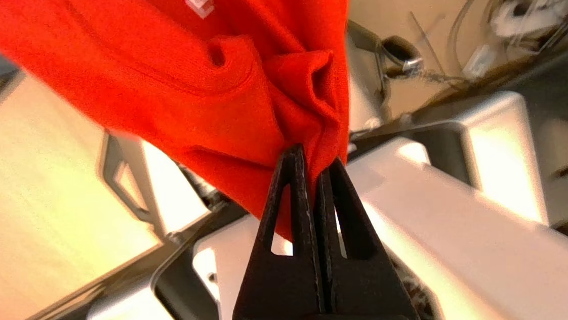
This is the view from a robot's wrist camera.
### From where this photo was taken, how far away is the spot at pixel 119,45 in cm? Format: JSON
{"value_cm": 14.2}

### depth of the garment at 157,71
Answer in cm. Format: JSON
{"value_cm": 13.9}

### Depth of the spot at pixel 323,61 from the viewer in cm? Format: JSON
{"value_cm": 12.6}

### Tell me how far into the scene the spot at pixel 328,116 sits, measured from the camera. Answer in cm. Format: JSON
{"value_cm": 12.2}

